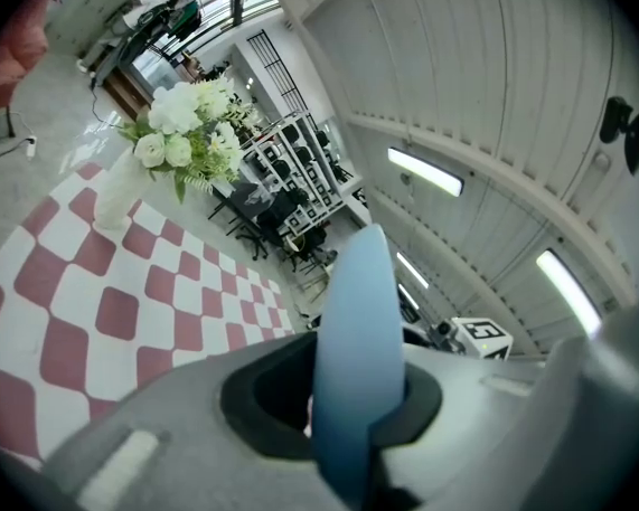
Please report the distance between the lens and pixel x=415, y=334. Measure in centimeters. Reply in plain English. Pixel x=415, y=334 lies at roughly 21.7 cm from the camera.
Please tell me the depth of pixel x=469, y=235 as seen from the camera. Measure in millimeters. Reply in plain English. From where the picture was taken, pixel x=469, y=235 is about 2044 mm away.
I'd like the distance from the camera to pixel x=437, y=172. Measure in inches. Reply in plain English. The camera is separated from pixel x=437, y=172 by 60.7 in.
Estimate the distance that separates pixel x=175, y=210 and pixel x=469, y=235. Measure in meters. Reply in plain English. A string stretched from pixel x=175, y=210 to pixel x=469, y=235 would measure 3.808 m.
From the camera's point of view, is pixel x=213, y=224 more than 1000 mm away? yep
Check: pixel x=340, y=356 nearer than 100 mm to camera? yep
